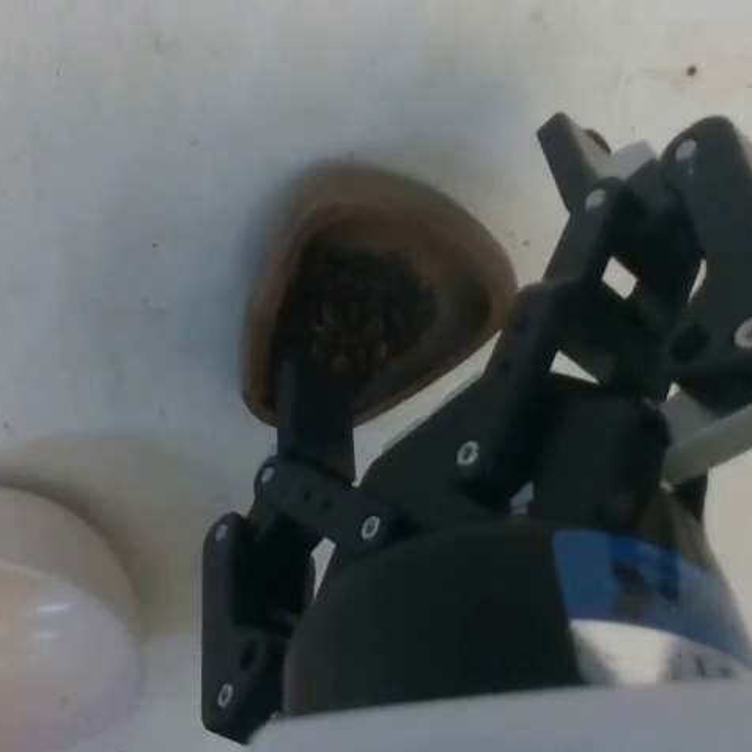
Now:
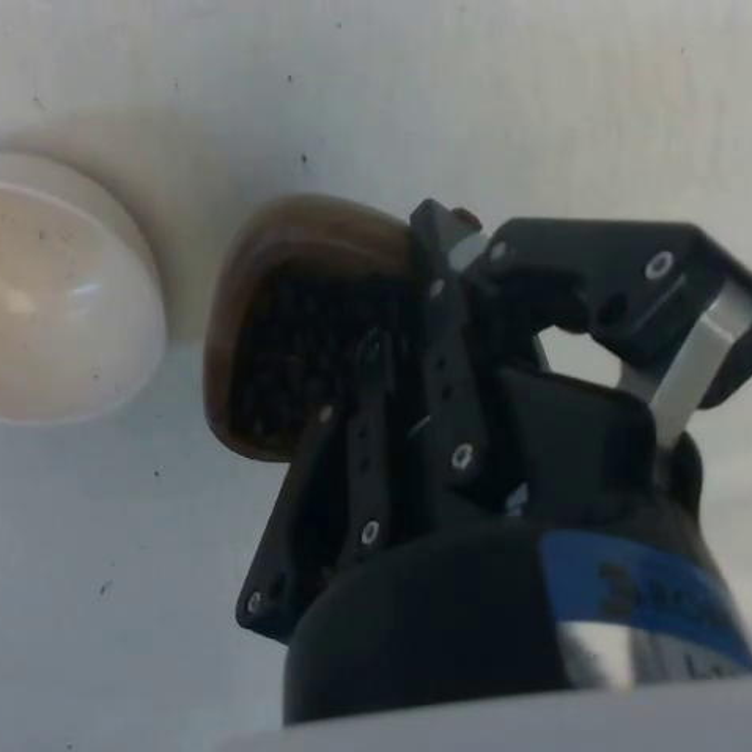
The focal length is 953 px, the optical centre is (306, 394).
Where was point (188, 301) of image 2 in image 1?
[161, 599]
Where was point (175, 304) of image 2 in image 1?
[147, 602]
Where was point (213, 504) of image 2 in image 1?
out of view
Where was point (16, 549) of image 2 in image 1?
out of view
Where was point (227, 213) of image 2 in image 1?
[207, 521]
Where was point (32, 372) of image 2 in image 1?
out of view
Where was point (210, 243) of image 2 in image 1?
[187, 547]
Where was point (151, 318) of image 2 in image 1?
[127, 657]
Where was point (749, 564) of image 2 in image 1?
out of view
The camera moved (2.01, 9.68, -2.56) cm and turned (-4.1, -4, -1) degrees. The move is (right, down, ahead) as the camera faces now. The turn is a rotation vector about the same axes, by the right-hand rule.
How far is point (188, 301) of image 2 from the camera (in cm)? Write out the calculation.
Same point in image 1: (161, 599)
Lens distortion: small
Corrected for the turn = (161, 599) rotated by (4.1, 4, 1) degrees = (227, 525)
Parallax in y = 525 − 301 = 224 px
Pixels from centre = 525 − 394 = 131 px
Depth = (focal length × move down − pixels from centre × move ahead) ÷ parallax = (953 × 9.68 − 131 × (-2.56)) ÷ 224 = (9225.04 − (-335.36)) ÷ 224 = 9560.4 ÷ 224 = 42.7 cm
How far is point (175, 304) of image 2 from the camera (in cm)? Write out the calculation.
Same point in image 1: (147, 602)
Lens distortion: small
Corrected for the turn = (147, 602) rotated by (4.1, 4, 1) degrees = (213, 528)
Parallax in y = 528 − 304 = 224 px
Pixels from centre = 528 − 394 = 134 px
Depth = (focal length × move down − pixels from centre × move ahead) ÷ parallax = (953 × 9.68 − 134 × (-2.56)) ÷ 224 = (9225.04 − (-343.04)) ÷ 224 = 9568.08 ÷ 224 = 42.7 cm
